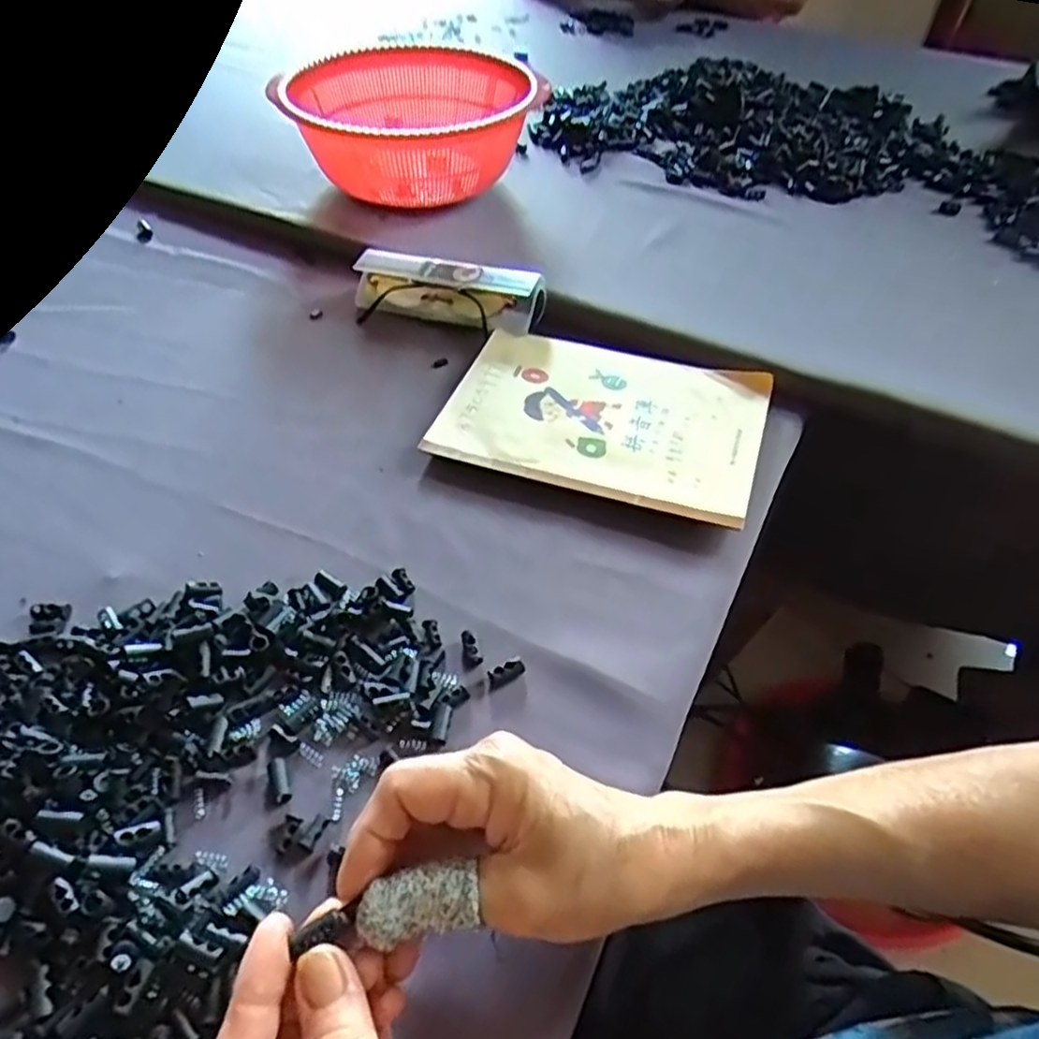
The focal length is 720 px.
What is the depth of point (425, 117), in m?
0.645
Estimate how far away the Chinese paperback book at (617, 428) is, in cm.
48.7
